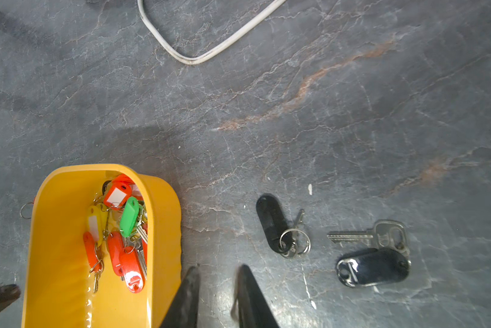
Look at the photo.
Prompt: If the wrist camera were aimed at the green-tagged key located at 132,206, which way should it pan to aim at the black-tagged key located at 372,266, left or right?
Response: right

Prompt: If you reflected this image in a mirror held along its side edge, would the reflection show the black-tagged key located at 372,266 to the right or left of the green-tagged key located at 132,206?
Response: left

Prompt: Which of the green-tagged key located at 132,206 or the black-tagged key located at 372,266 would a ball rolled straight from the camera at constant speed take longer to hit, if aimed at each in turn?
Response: the green-tagged key

